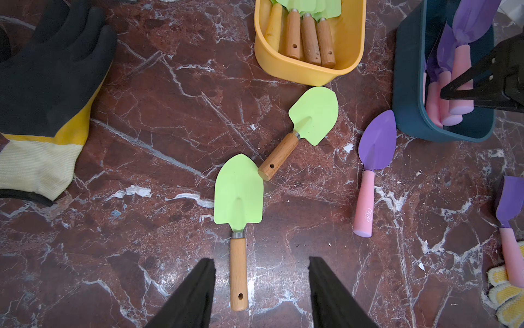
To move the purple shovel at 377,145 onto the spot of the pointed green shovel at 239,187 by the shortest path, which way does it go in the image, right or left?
Left.

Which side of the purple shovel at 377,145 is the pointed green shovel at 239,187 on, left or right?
Left.

